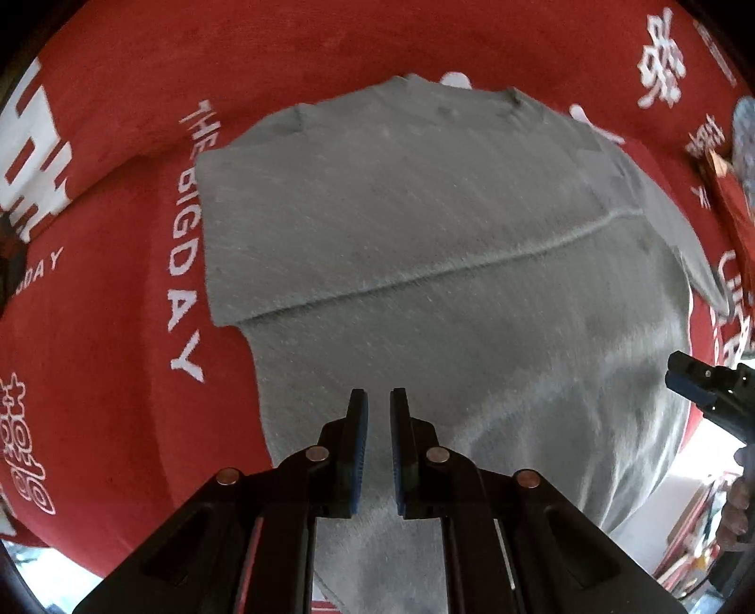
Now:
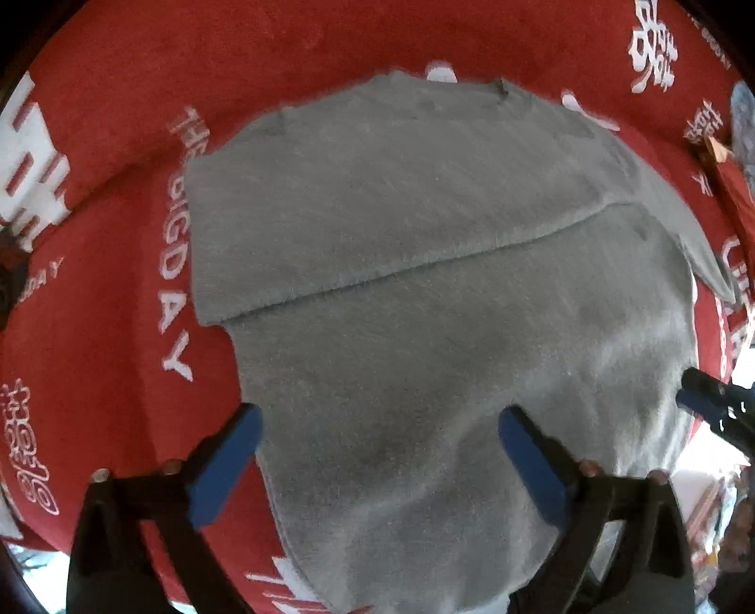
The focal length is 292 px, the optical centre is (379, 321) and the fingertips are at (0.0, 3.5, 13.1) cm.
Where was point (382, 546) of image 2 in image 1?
[394, 549]
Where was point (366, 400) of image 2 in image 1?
[387, 407]
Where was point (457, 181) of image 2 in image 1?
[476, 191]
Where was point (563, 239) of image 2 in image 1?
[572, 251]
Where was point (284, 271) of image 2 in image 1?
[307, 276]
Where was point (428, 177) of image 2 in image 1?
[448, 187]
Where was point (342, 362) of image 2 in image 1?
[364, 369]
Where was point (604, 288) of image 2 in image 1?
[609, 299]
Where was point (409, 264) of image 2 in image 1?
[430, 273]
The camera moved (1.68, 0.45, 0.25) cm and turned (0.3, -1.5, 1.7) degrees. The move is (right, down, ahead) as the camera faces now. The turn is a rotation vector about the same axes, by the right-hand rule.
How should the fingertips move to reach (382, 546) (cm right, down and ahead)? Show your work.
Match in image 1: (394, 549)
Lens distortion: too large to triangulate
Depth by eye ~ 13.6 cm
Right of the camera ~ 0.2 cm
Down from the camera ~ 13.3 cm
From the fingertips = (right, down, depth) - fingertips = (0.2, 13.3, 13.6) - (0.0, 3.5, 13.1) = (0.2, 9.8, 0.5) cm
If I closed now, would that point be between the fingertips? no
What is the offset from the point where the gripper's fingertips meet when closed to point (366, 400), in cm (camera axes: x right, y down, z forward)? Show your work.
Match in image 1: (387, 407)
Lens distortion: small
With the camera's turn undone = (387, 407) rotated by (-0.3, 1.5, -1.7) degrees = (397, 408)
Parallax in x = 397 - 366 = 31 px
Pixels from centre = 397 - 379 = 18 px
Depth = (focal length * move right - pixels from centre * move ahead) / parallax = (292 * 1.68 - 18 * 0.25) / 31 = (490.56 - 4.5) / 31 = 486.06 / 31 = 15.7 cm
Right of the camera ~ -0.7 cm
Down from the camera ~ 4.4 cm
From the fingertips = (right, down, depth) - fingertips = (-0.7, 4.4, 15.7) - (0.0, 3.5, 13.1) = (-0.7, 0.9, 2.6) cm
If I closed now, would that point be between the fingertips? no
